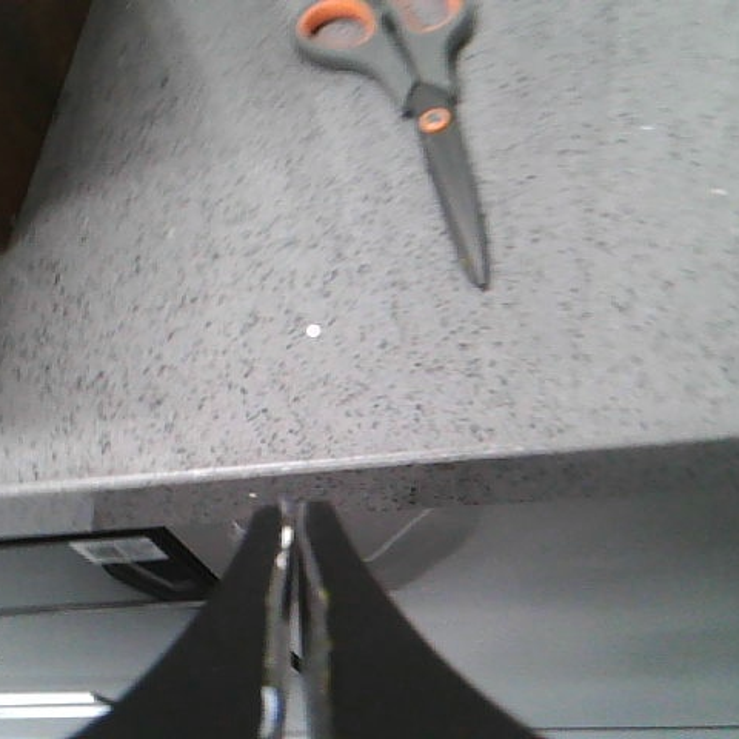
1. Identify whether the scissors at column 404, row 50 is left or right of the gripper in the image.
Right
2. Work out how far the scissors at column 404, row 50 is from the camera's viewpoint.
~0.329 m
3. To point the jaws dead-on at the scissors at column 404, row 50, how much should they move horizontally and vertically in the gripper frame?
Right 0.052 m, then up 0.079 m
